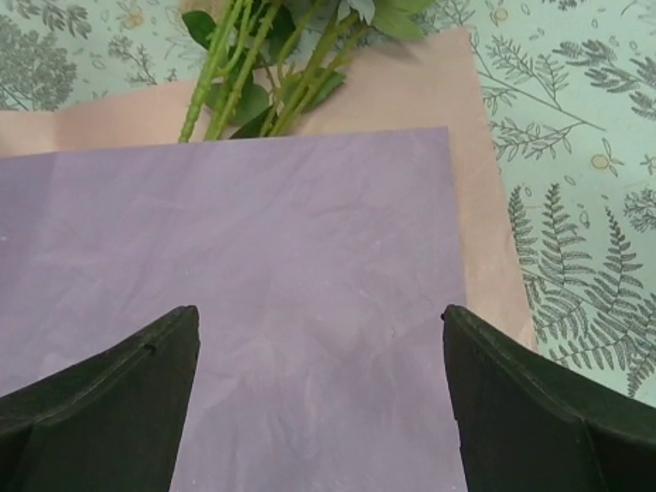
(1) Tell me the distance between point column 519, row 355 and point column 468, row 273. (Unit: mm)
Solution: around 193 millimeters
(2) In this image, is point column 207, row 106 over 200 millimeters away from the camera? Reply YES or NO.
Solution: YES
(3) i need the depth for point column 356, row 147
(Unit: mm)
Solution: around 303 millimeters
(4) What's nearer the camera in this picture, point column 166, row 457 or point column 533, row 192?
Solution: point column 166, row 457
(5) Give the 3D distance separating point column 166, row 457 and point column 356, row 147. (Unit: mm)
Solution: around 215 millimeters
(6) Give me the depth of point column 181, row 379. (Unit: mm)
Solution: around 132 millimeters
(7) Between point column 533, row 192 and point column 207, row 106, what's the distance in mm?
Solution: around 200 millimeters
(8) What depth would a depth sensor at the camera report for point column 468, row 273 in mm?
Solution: around 295 millimeters
